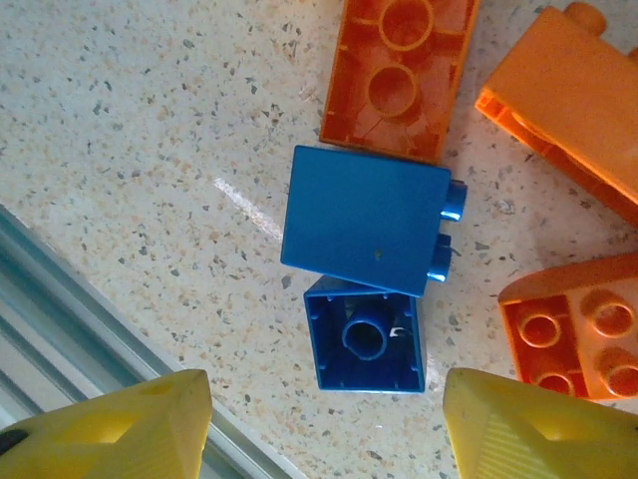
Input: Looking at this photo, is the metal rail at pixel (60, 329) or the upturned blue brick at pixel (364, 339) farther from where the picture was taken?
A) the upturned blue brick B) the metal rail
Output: B)
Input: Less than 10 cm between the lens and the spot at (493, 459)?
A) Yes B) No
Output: A)
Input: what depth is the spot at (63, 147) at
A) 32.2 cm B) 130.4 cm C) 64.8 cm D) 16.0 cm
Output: D)
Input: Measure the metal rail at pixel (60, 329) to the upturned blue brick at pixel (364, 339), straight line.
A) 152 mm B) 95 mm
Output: A)
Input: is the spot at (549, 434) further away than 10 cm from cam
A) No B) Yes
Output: A)
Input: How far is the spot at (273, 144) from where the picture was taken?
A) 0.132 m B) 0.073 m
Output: A)
